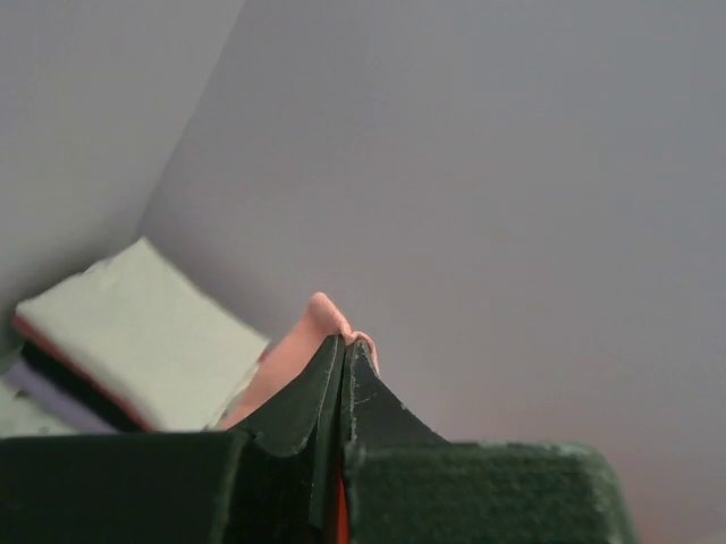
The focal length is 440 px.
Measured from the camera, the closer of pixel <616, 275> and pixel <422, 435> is pixel <422, 435>.
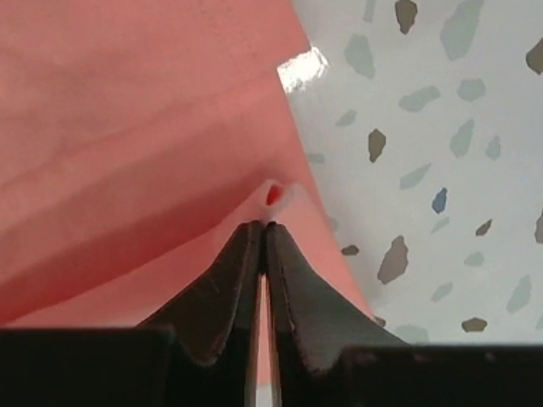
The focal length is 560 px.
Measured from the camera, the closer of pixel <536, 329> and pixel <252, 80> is pixel <252, 80>.
